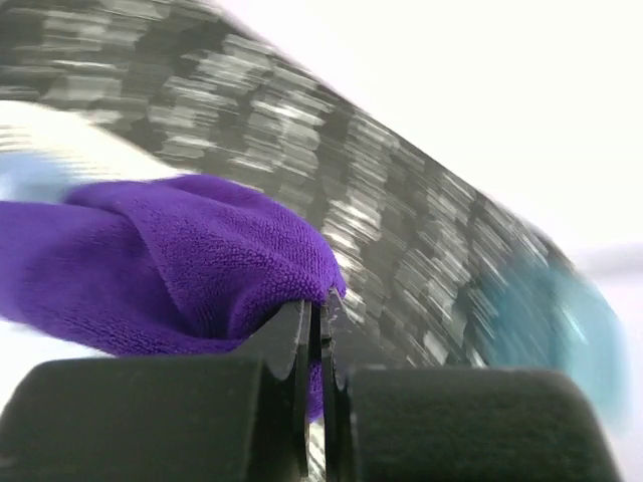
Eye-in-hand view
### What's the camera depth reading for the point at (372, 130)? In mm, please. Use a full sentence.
Looking through the camera, the point at (372, 130) is about 671 millimetres away.

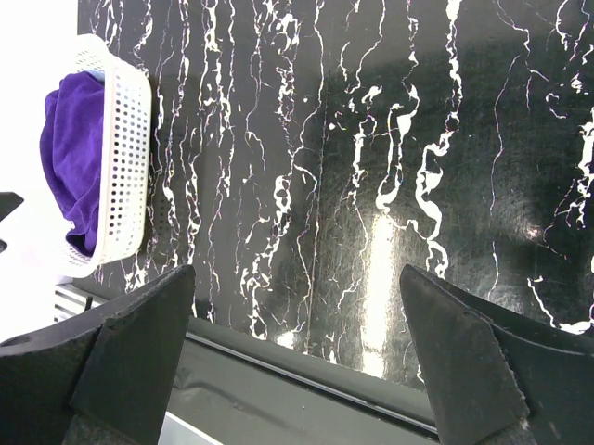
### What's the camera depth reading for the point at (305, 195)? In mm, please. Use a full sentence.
Looking through the camera, the point at (305, 195) is about 413 millimetres away.

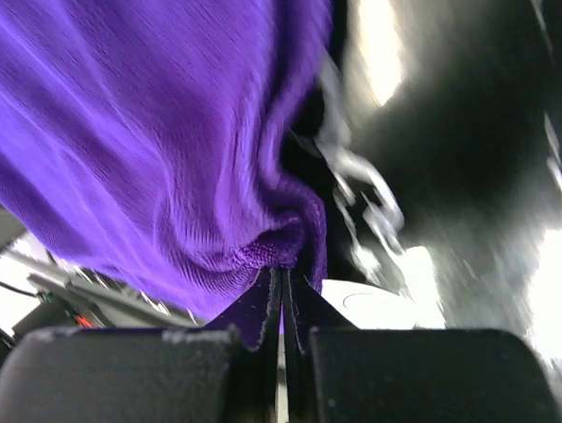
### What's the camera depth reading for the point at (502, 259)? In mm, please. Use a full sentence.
Looking through the camera, the point at (502, 259) is about 97 millimetres away.

